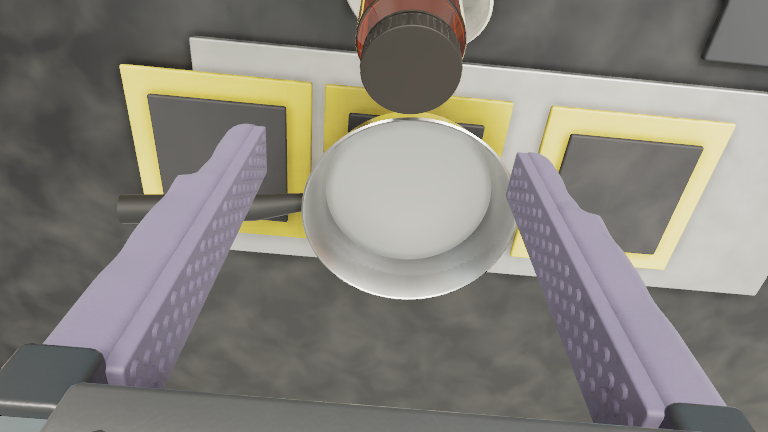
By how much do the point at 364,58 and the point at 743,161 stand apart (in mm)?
348

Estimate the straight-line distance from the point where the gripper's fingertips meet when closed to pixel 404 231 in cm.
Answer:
28.9

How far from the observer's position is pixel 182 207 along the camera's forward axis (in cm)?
11.4

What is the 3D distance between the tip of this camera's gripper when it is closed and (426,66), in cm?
13.3

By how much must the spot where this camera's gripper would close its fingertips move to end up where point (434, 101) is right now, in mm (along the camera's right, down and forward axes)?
(28, -50, 131)

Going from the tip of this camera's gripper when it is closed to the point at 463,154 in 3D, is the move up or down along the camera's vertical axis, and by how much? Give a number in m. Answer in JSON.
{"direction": "up", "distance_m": 0.032}

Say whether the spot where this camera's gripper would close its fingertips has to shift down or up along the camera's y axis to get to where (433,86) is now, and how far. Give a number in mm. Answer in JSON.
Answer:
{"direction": "up", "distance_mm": 57}

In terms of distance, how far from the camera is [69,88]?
41.4 cm

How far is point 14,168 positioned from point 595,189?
51.6 centimetres

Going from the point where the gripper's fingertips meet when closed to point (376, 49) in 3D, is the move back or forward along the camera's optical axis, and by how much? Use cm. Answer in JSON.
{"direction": "forward", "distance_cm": 10.8}

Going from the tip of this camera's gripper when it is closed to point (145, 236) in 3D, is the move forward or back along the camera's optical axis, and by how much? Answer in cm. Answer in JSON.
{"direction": "back", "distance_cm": 6.3}

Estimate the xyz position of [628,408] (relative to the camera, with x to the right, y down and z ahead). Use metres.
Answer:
(0.041, 0.032, 0.085)

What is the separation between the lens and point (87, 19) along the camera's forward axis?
0.385m

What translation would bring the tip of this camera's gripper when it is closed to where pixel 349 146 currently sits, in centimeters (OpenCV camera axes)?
(-3.0, -3.9, 24.3)

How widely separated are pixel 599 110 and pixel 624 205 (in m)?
0.092

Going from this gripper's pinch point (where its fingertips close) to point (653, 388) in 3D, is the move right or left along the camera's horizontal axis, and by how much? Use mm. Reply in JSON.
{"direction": "right", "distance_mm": 43}

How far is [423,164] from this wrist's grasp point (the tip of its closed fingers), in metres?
0.254

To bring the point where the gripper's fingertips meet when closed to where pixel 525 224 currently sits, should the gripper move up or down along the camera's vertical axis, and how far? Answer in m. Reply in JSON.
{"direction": "down", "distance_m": 0.020}

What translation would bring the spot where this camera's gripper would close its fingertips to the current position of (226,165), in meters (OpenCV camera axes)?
(-0.044, 0.004, -0.033)

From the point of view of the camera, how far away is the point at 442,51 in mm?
274
